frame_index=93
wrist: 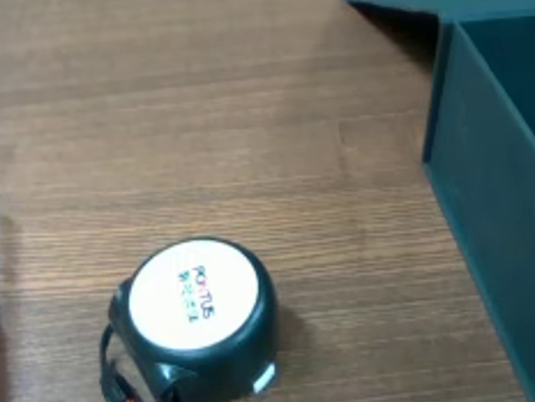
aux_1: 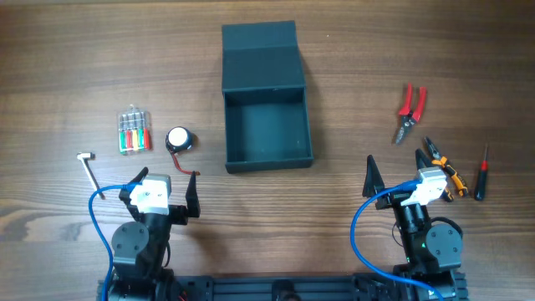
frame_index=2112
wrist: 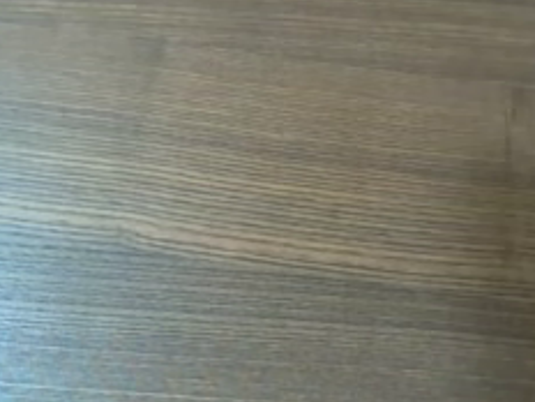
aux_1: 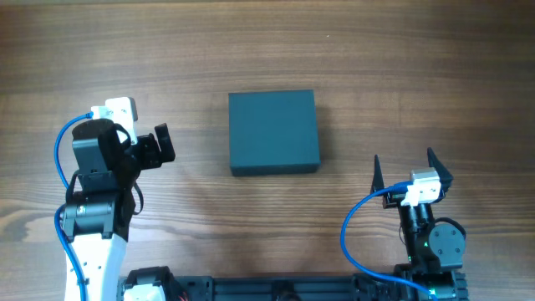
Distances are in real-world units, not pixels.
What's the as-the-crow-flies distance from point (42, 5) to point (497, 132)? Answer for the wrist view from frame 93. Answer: approximately 0.318 meters
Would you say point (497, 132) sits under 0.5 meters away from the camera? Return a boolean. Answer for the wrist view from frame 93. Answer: true
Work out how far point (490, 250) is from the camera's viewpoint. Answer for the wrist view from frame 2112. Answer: approximately 0.316 meters
